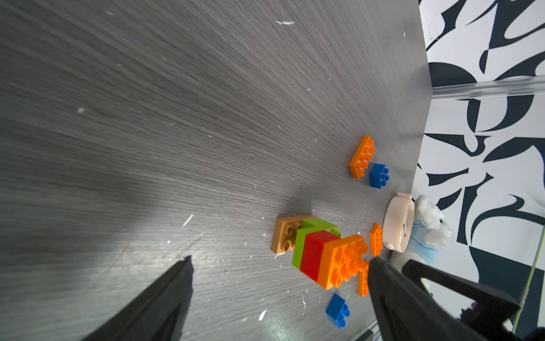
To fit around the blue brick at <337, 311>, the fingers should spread 4 cm.
